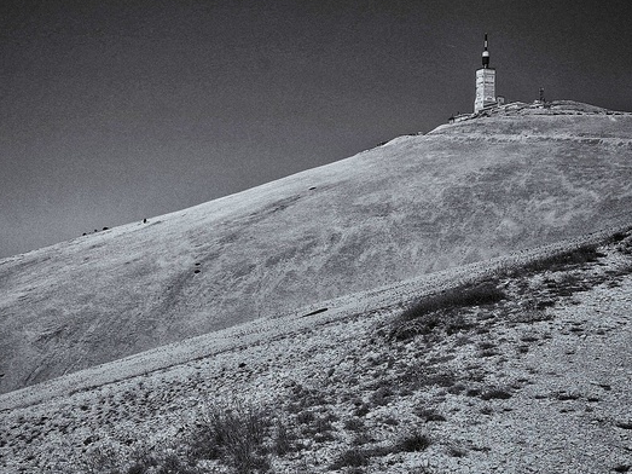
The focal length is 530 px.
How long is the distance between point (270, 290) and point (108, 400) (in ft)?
56.4

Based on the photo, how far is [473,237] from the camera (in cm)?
3828

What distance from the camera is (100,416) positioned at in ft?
60.3

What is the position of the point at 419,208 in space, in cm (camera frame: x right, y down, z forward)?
(860, -234, 4393)

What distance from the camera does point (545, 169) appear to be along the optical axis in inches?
1864

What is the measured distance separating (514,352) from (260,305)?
22424mm

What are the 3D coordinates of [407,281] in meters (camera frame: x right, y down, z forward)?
(5.45, 2.63, 31.43)

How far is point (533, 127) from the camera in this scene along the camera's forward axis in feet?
202

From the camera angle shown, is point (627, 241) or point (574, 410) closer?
point (574, 410)

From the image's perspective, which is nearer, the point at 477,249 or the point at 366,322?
the point at 366,322

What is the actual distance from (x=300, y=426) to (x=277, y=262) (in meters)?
26.4

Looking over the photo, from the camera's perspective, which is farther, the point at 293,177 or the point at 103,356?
the point at 293,177

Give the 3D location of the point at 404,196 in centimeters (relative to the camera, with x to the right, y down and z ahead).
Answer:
(777, -355, 4671)

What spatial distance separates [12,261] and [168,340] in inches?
1129

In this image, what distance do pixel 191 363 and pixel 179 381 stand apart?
250 centimetres

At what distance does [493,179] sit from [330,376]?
35477mm

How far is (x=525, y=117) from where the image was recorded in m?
65.5

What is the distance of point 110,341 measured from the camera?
33290mm

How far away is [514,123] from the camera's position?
6363cm

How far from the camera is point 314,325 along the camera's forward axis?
76.3 feet

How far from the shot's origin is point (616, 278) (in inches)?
694

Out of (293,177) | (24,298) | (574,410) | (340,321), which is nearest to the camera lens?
(574,410)

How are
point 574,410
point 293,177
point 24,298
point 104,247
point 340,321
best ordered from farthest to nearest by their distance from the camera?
point 293,177
point 104,247
point 24,298
point 340,321
point 574,410
